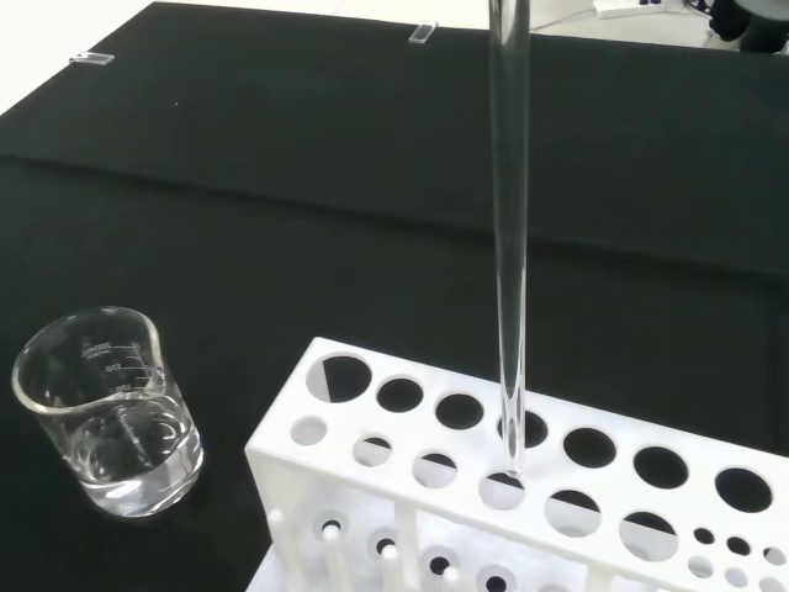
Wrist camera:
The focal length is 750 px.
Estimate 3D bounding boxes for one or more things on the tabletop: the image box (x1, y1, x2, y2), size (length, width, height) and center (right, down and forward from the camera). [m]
1. glass beaker: [12, 307, 203, 518]; [0.069, 0.066, 0.097]; [-0.144, 0.064, 0.394] m

